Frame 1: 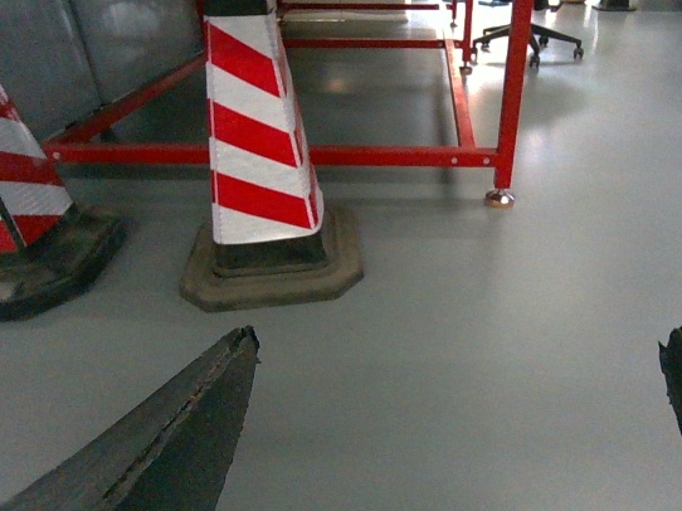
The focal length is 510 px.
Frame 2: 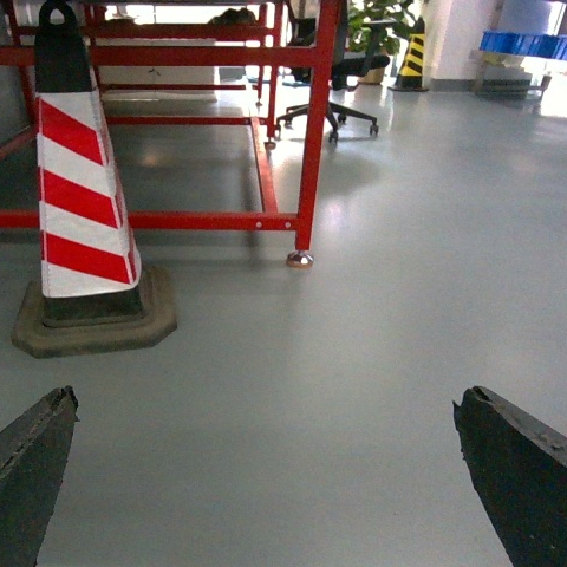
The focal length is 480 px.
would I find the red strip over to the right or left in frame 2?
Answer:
left
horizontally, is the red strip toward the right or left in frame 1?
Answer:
left
